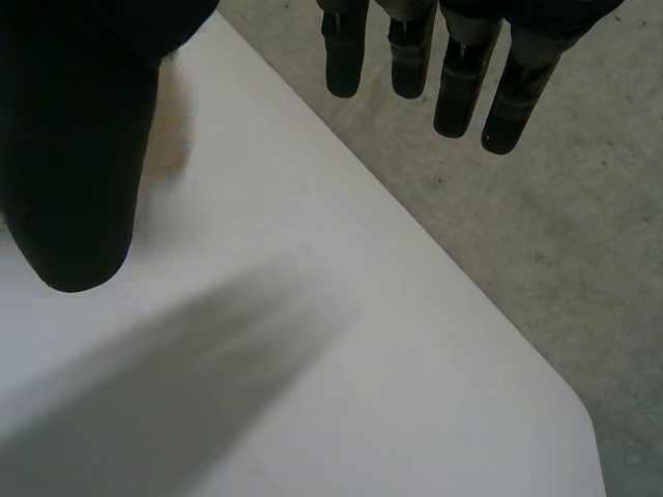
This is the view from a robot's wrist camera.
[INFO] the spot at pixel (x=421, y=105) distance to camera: 27 inches
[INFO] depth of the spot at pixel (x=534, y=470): 17 inches
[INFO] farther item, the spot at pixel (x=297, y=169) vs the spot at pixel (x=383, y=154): the spot at pixel (x=383, y=154)
